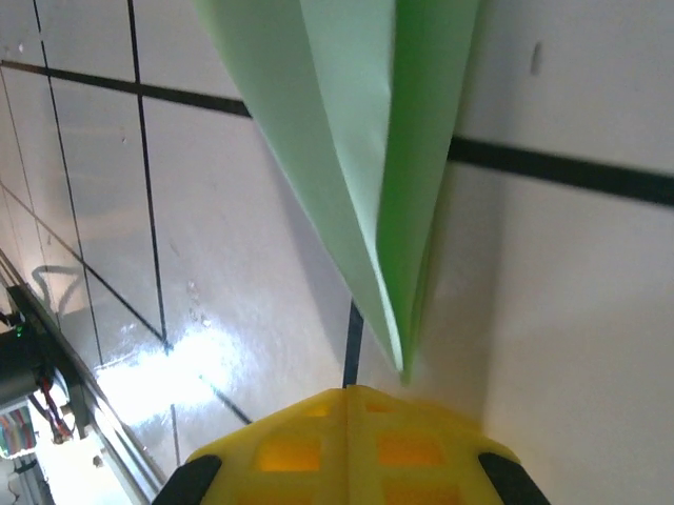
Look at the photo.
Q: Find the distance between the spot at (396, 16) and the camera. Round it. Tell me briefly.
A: Seen from the camera, the spot at (396, 16) lies at a depth of 0.06 meters.
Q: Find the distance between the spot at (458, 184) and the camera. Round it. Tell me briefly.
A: Seen from the camera, the spot at (458, 184) lies at a depth of 0.07 meters.
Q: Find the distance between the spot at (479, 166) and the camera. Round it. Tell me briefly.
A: Seen from the camera, the spot at (479, 166) lies at a depth of 0.06 meters.
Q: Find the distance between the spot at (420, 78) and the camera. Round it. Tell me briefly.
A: Seen from the camera, the spot at (420, 78) lies at a depth of 0.07 meters.
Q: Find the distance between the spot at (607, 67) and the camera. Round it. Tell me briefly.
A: Seen from the camera, the spot at (607, 67) lies at a depth of 0.05 meters.
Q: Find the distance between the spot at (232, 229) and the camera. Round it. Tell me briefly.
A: Seen from the camera, the spot at (232, 229) lies at a depth of 0.12 meters.
